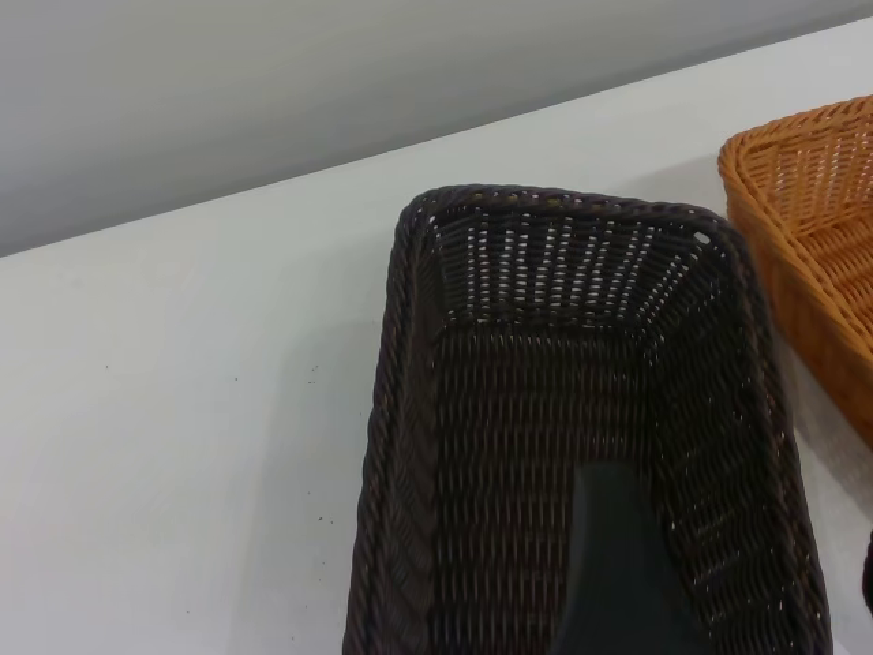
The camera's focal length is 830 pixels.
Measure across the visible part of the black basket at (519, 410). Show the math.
Actual size ≈ 20.3 cm
Edges: (370, 419), (789, 419)
Size in pixels = 789 - 370 = 419 px
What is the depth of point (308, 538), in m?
0.460
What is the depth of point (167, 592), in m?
0.440
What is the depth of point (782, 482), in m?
0.391
